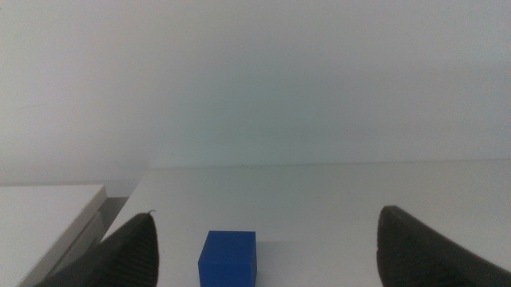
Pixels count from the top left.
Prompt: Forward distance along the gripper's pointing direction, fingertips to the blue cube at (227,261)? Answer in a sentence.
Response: Projected onto the approach axis, the distance from the fingertips to the blue cube at (227,261) comes to 0.170 m.

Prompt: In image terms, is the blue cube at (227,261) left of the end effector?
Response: Yep

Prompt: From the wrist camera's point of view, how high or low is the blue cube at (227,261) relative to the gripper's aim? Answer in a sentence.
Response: In the gripper frame, the blue cube at (227,261)'s up/down displacement from the approach line is 0.147 m down.

